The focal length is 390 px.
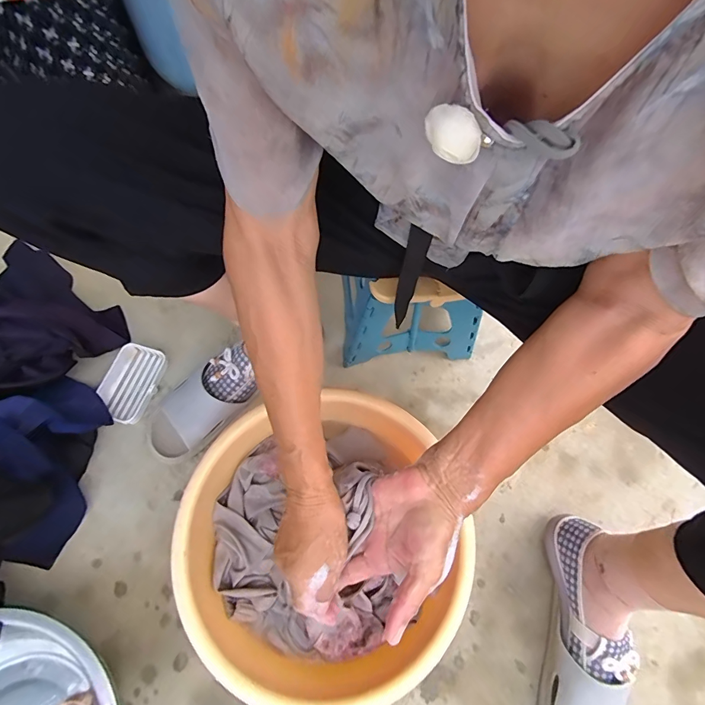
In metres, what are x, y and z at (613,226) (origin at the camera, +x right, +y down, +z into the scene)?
(0.156, -0.075, 0.236)

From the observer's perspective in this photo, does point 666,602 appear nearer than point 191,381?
Yes

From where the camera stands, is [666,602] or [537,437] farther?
[666,602]

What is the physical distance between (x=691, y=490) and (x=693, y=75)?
725 millimetres

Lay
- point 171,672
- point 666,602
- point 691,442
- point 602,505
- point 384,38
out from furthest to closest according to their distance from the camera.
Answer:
point 602,505 > point 171,672 > point 666,602 > point 691,442 > point 384,38

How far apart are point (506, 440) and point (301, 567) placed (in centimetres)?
21.1

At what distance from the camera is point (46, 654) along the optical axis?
1.751ft

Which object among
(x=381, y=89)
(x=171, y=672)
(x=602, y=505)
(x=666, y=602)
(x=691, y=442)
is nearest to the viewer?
(x=381, y=89)

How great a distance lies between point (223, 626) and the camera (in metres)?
0.47

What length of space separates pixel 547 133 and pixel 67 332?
2.190 ft

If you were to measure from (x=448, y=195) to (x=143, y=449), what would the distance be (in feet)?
2.02

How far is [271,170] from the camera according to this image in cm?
25.7

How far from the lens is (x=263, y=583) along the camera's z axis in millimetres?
527

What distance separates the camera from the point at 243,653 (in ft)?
1.51

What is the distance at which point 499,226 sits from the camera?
0.27m

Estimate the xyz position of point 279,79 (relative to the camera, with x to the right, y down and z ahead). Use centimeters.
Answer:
(-3.7, -13.8, 20.0)

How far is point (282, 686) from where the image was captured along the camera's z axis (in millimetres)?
439

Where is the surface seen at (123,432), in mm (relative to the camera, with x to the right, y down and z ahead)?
(-376, 132, 648)

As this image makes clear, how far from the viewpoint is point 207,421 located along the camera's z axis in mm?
617

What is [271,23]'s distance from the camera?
181mm

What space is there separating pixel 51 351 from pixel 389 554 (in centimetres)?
57.9

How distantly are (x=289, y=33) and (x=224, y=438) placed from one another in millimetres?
455

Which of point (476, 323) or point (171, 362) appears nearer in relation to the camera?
point (476, 323)
